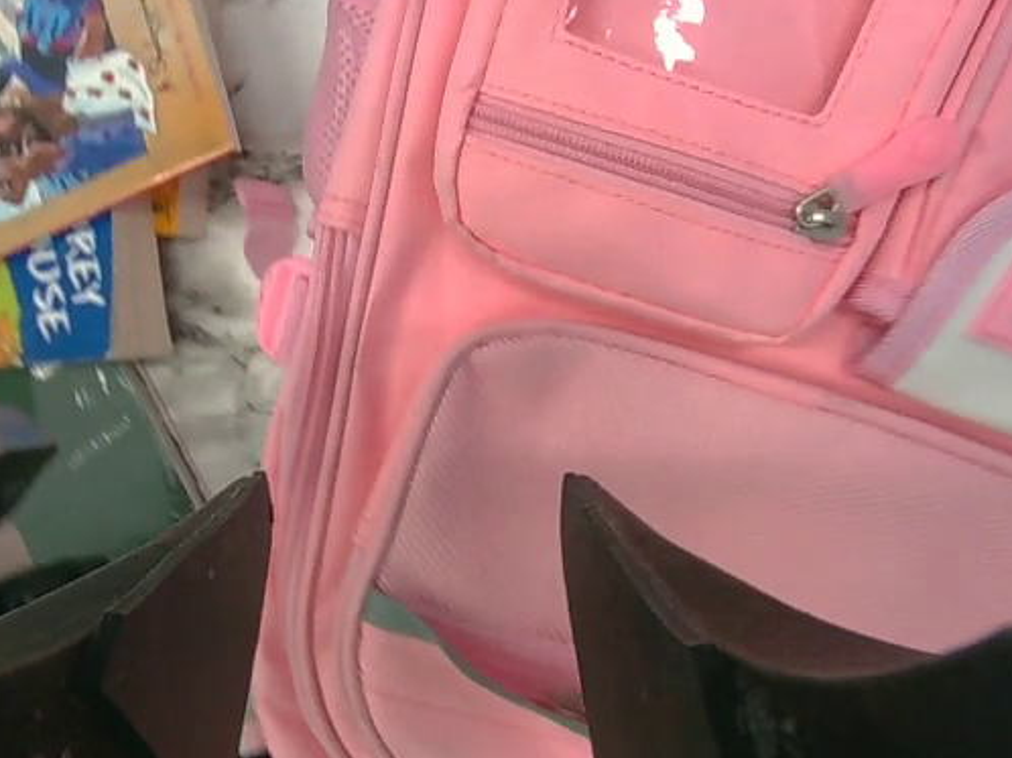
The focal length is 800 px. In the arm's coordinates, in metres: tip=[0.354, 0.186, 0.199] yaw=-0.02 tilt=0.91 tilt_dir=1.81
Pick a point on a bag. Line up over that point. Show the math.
Bag: pixel (698, 185)
Going straight down, the gripper lands at: (520, 458)
Gap right in the image ≈ 0.051 m
Gap up in the image ≈ 0.068 m
Image right, in the arm's axes = (cos(yaw), sin(yaw)) = (cos(-0.02), sin(-0.02)) = (1.000, -0.020)
Image up, in the arm's axes = (-sin(yaw), cos(yaw)) = (0.020, 1.000)
Move = gap right × image right + gap up × image up = 0.051 × (1.000, -0.020) + 0.068 × (0.020, 1.000) = (0.052, 0.067) m
New position = tip + move = (0.354, 0.186) + (0.052, 0.067) = (0.406, 0.253) m
Length of the move = √(0.052² + 0.067²) = 0.085 m
Lined up before the move (within 0.02 m)? 0.085 ≥ 0.02, so no
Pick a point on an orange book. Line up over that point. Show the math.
Orange book: pixel (29, 80)
Going straight down, the gripper lands at: (520, 458)
Gap right in the image ≈ -0.213 m
Gap up in the image ≈ 0.152 m
Image right, in the arm's axes = (cos(yaw), sin(yaw)) = (cos(-0.02), sin(-0.02)) = (1.000, -0.020)
Image up, in the arm's axes = (-sin(yaw), cos(yaw)) = (0.020, 1.000)
Move = gap right × image right + gap up × image up = -0.213 × (1.000, -0.020) + 0.152 × (0.020, 1.000) = (-0.210, 0.156) m
New position = tip + move = (0.354, 0.186) + (-0.210, 0.156) = (0.144, 0.342) m
Length of the move = √((-0.210)² + 0.156²) = 0.262 m
Lined up before the move (within 0.02 m)? 0.262 ≥ 0.02, so no
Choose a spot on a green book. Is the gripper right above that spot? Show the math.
Green book: pixel (120, 484)
Going straight down, the gripper lands at: (520, 458)
Gap right in the image ≈ -0.212 m
Gap up in the image ≈ -0.021 m
Image right, in the arm's axes = (cos(yaw), sin(yaw)) = (cos(-0.02), sin(-0.02)) = (1.000, -0.020)
Image up, in the arm's axes = (-sin(yaw), cos(yaw)) = (0.020, 1.000)
Move = gap right × image right + gap up × image up = -0.212 × (1.000, -0.020) + (-0.021) × (0.020, 1.000) = (-0.212, -0.017) m
New position = tip + move = (0.354, 0.186) + (-0.212, -0.017) = (0.142, 0.169) m
Length of the move = √((-0.212)² + (-0.017)²) = 0.213 m
Lined up (within 0.02 m)? 0.213 ≥ 0.02, so no
